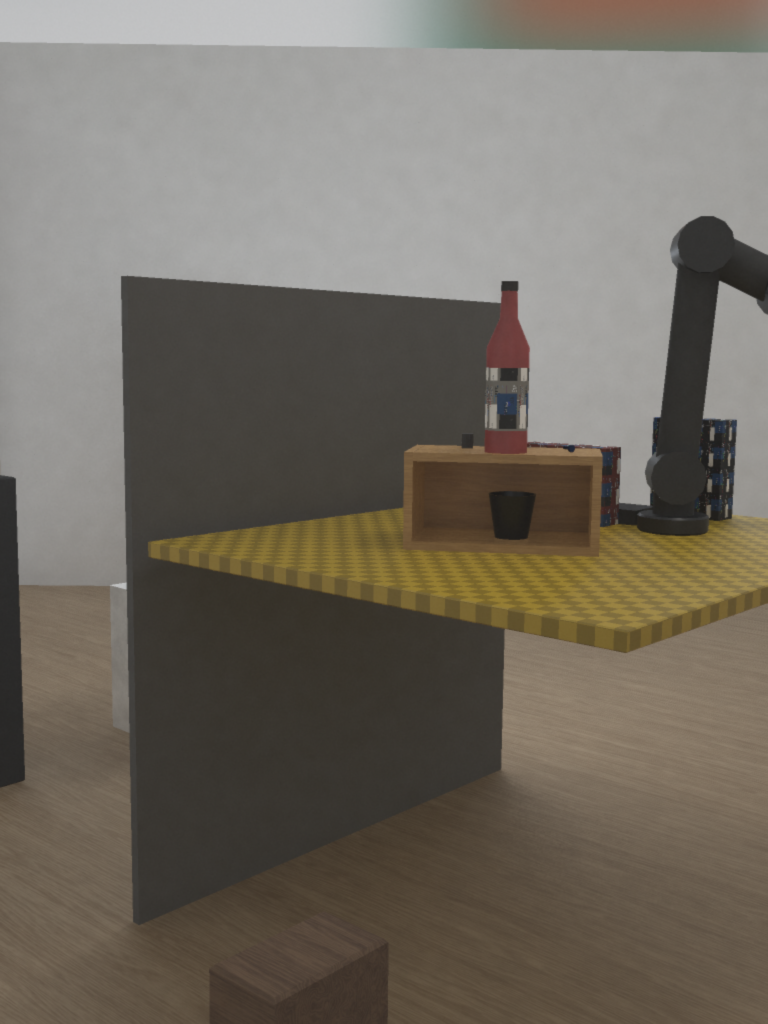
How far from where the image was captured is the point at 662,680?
4.00 metres

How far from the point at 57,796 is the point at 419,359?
141.3 centimetres

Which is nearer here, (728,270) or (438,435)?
(728,270)

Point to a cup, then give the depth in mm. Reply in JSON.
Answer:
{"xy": [511, 513], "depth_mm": 2074}

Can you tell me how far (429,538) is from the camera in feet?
6.87

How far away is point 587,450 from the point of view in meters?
2.12

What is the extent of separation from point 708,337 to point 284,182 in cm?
345.3

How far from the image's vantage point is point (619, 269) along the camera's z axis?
5.37 m

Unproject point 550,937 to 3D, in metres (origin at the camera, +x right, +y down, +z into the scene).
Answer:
(0.319, 0.816, 2.208)

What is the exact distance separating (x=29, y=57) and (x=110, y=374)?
1.46 meters

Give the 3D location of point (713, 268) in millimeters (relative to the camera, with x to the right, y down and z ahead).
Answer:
(629, -465, 2198)

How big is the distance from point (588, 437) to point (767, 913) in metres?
3.37

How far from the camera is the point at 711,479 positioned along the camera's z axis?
2479 mm

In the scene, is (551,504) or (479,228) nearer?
(551,504)

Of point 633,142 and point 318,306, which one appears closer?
point 318,306

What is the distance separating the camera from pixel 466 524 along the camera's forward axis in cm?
222.0

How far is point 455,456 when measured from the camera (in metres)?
2.03

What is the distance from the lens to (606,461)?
2.35 m
